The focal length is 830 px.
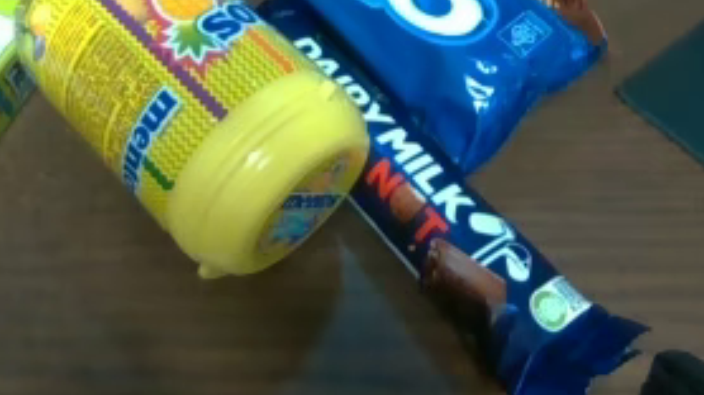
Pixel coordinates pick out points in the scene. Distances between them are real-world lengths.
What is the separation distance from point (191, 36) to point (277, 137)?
34 millimetres

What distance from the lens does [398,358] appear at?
22.0cm

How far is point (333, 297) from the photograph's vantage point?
0.23 meters

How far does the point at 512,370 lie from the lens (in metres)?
0.21

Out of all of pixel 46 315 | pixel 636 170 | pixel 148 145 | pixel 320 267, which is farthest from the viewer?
pixel 636 170

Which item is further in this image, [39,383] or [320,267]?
[320,267]

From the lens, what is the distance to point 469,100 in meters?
0.23

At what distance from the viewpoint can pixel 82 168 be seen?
0.760 feet

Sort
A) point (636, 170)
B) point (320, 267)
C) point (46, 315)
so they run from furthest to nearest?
point (636, 170) → point (320, 267) → point (46, 315)

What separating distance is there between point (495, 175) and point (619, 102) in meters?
0.06

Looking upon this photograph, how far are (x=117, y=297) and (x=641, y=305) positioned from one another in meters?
0.14

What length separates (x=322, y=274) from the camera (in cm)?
22.8

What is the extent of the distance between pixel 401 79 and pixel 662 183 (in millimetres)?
88

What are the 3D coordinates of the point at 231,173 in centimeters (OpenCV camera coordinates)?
(-2.7, -0.5, 18.0)

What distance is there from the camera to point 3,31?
220 mm

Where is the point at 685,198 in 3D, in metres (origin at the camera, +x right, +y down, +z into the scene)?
(0.098, -0.001, 0.262)

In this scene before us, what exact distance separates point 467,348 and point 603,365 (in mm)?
35

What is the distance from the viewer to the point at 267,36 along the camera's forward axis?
0.20m

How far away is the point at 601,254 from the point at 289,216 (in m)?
0.10

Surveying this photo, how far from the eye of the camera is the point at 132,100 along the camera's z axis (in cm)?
18.8

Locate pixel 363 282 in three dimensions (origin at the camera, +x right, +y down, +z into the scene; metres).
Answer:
(0.002, 0.022, 0.229)

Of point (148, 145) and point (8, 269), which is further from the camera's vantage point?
point (8, 269)
